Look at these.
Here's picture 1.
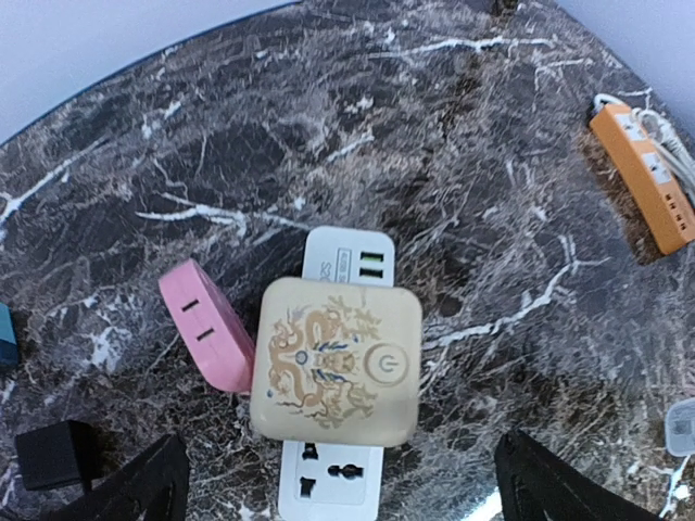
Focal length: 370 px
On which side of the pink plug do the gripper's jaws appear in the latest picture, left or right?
right
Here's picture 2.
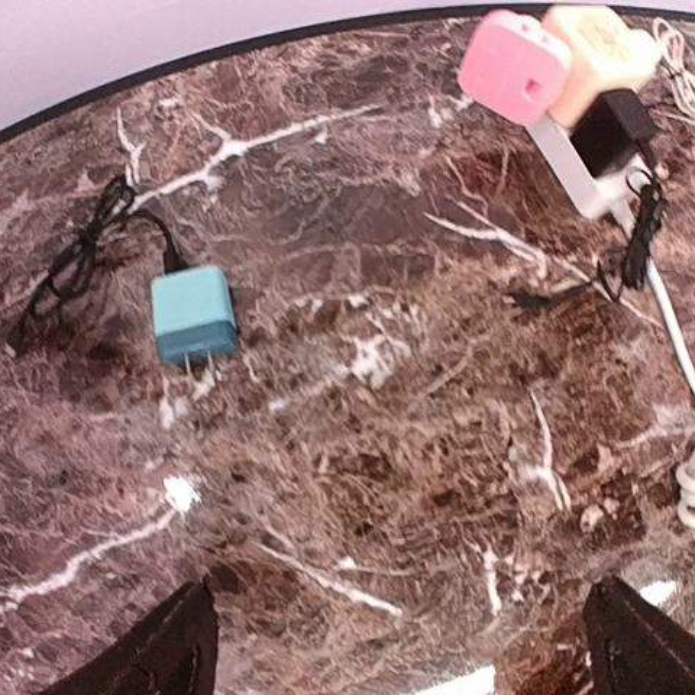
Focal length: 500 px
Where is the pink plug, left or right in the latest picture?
right
